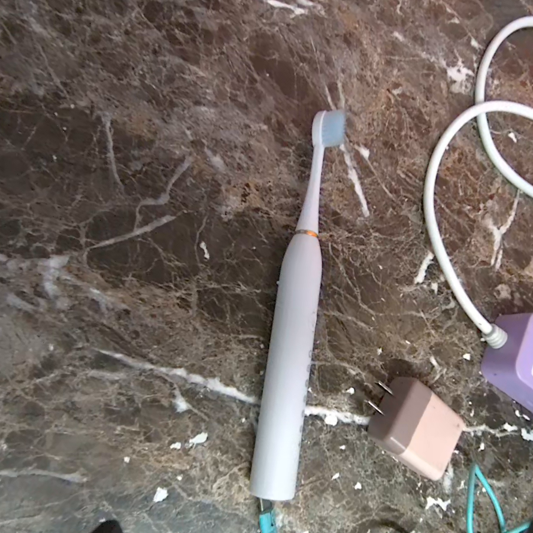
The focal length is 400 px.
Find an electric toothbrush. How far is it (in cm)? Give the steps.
Location: (297, 302)
Endpoints: (270, 500), (324, 111)
Span in the image = √((324 − 270)² + (500 − 111)²) = 393 px
Actual span ≈ 20.8 cm
Distance from the camera = focal length × actual span / span in the image = 400 × 20.8 / 393 = 21.2 cm
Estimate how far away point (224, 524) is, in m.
0.21
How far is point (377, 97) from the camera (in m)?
0.28
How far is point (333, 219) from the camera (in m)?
0.26
